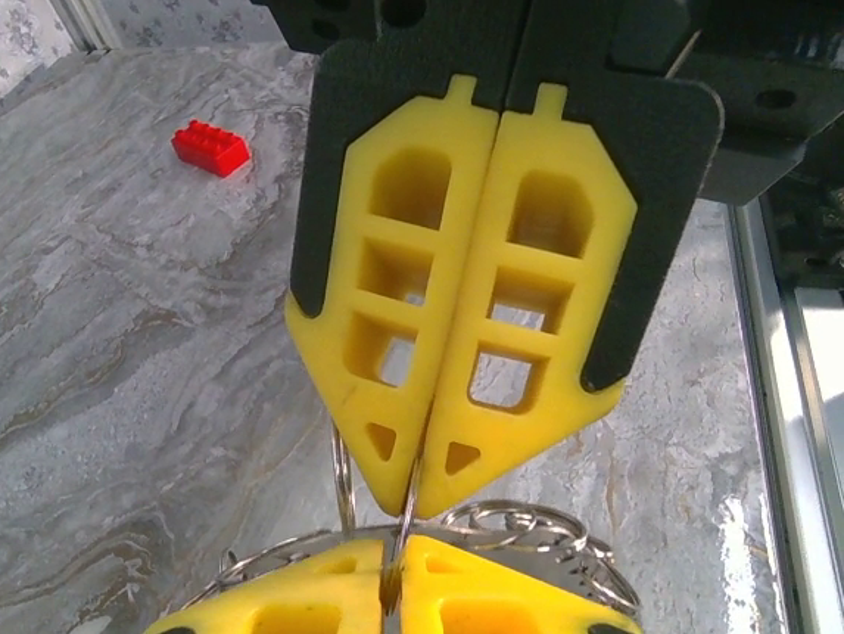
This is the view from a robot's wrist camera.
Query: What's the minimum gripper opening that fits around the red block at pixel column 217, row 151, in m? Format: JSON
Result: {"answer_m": 0.034}
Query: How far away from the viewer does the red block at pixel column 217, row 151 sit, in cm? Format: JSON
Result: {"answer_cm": 46.7}
